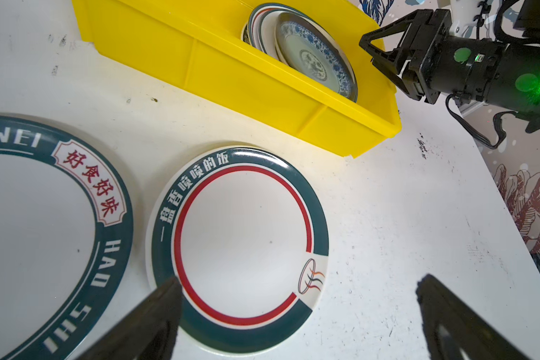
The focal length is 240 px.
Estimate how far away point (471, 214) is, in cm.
50.0
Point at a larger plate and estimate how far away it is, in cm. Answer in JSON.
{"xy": [14, 237], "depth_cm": 16.5}
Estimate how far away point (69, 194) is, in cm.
18.8
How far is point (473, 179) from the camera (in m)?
0.579
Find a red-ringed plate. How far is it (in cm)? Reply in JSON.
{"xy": [244, 237], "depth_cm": 24.3}
